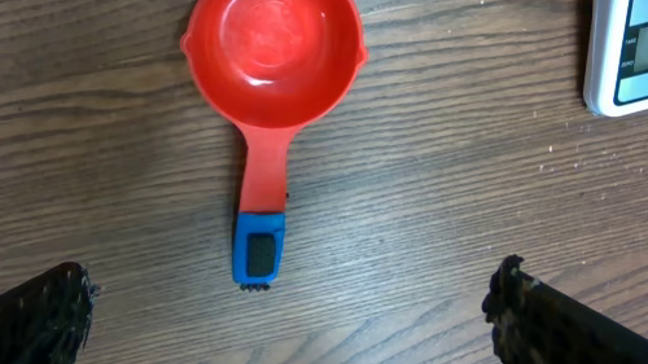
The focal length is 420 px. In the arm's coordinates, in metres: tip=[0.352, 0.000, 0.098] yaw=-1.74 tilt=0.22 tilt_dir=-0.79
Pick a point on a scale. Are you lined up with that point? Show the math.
Scale: at (647, 71)
Going straight down, the gripper lands at: (268, 166)
Offset right in the picture ≈ 0.175 m
Offset up in the picture ≈ 0.036 m
Picture right, in the arm's axes = (cos(yaw), sin(yaw)) = (cos(-1.74), sin(-1.74)) = (-0.168, -0.986)
Picture up, in the arm's axes = (-sin(yaw), cos(yaw)) = (0.986, -0.168)
Move = offset right × picture right + offset up × picture up = 0.175 × (-0.168, -0.986) + 0.036 × (0.986, -0.168) = (0.006, -0.179) m
New position = tip + move = (0.352, 0.000) + (0.006, -0.179) = (0.358, -0.179) m
Length of the move = √(0.006² + (-0.179)²) = 0.179 m
Lined up (within 0.02 m)? 0.179 ≥ 0.02, so no
